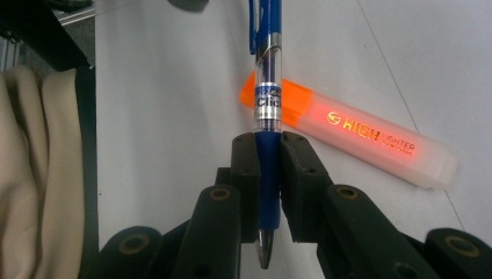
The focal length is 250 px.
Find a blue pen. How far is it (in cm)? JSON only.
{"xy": [265, 14], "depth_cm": 9.6}
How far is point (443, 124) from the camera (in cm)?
14.3
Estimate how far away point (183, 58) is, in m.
0.18
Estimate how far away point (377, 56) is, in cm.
16.1
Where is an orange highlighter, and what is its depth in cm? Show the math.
Pixel: (412, 156)
Edges: (356, 156), (373, 115)
Apparent size = sqrt((373 - 356)^2 + (156 - 115)^2) = 44 px
True size ≈ 2.4 cm
Depth = focal length * true size / apparent size = 250 * 2.4 / 44 = 13.6 cm
